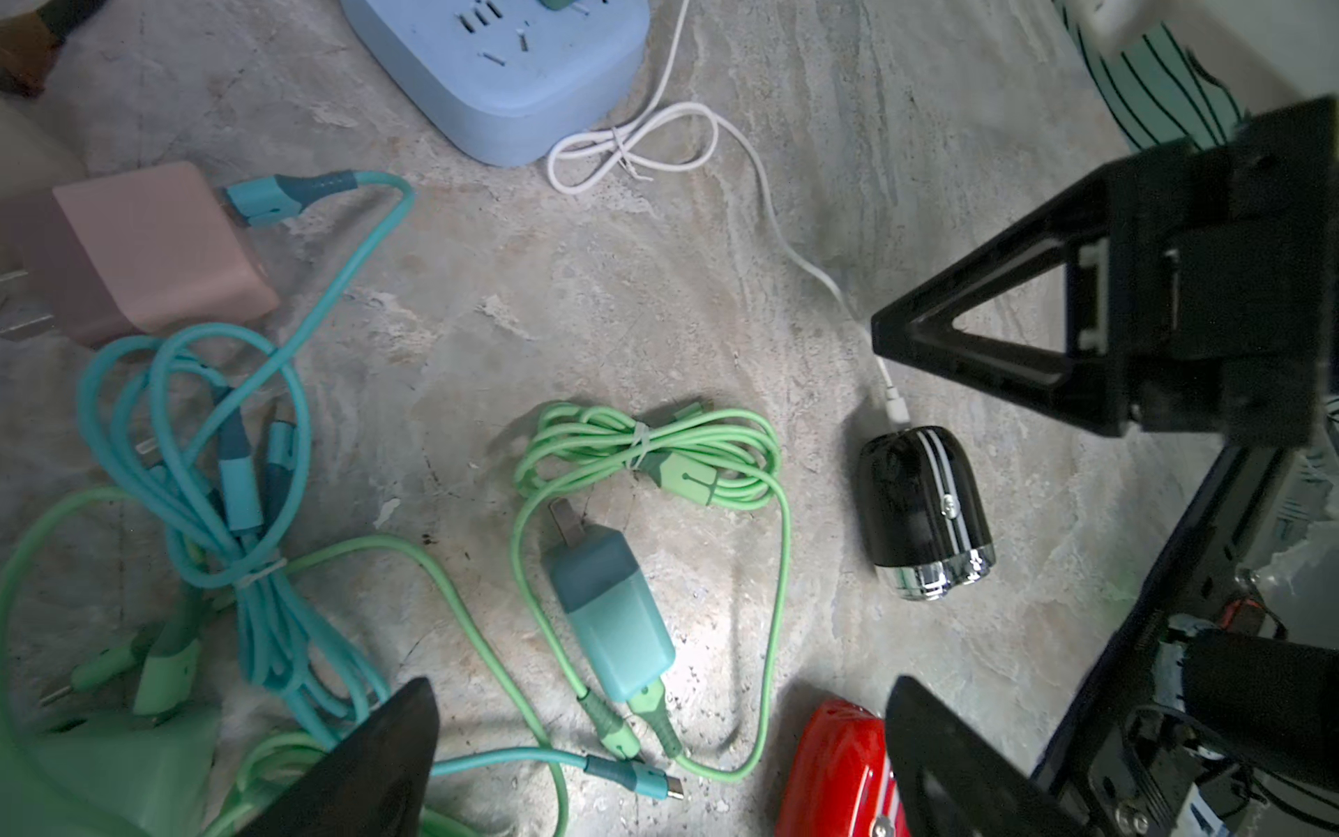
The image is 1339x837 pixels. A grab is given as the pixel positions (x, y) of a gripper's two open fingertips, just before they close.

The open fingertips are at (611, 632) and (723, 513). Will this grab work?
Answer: No

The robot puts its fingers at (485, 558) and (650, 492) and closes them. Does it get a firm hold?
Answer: No

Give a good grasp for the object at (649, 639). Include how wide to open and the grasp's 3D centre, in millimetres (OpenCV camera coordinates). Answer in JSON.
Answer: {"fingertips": [[538, 640], [654, 563]], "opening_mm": 49, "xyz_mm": [-23, 60, 175]}

